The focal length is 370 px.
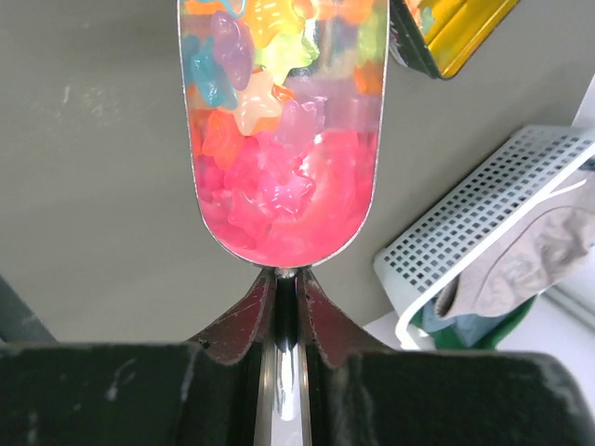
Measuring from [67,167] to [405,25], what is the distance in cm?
25.4

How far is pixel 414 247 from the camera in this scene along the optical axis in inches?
17.24

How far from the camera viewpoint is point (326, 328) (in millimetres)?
86

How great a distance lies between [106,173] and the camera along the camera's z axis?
25.9cm

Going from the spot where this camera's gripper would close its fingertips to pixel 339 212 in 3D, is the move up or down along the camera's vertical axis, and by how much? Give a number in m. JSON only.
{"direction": "up", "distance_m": 0.025}

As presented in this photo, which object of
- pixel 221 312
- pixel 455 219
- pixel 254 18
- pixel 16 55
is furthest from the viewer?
pixel 455 219

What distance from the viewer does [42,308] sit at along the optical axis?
0.294 meters

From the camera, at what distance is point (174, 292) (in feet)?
1.150

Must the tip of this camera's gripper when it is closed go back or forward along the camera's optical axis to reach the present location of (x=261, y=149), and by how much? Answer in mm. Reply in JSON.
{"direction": "back", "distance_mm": 36}

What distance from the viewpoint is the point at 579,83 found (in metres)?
0.484

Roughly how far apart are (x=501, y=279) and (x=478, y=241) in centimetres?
14.3

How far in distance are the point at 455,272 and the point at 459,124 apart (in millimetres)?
170

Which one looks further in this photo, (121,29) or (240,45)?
(121,29)

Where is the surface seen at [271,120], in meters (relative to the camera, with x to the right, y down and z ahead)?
(-0.008, -0.032, 0.109)

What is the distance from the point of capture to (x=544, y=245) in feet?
1.680

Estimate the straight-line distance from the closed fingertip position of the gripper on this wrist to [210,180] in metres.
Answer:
0.052

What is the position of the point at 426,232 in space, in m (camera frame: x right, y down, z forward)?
(0.156, 0.008, 0.441)

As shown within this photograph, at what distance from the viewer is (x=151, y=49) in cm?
23.0

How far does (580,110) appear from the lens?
1.705 ft

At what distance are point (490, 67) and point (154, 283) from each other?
16.06 inches

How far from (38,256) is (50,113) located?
0.364 ft

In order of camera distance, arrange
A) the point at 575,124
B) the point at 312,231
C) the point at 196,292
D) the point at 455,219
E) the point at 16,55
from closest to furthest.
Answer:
the point at 312,231 < the point at 16,55 < the point at 196,292 < the point at 455,219 < the point at 575,124

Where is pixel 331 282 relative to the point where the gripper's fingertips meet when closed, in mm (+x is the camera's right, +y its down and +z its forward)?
(47, 51, 314)

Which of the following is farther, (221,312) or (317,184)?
(221,312)

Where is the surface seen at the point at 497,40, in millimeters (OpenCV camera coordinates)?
(205, -190, 369)

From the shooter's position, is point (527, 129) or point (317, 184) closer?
point (317, 184)

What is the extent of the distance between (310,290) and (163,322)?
0.298 metres
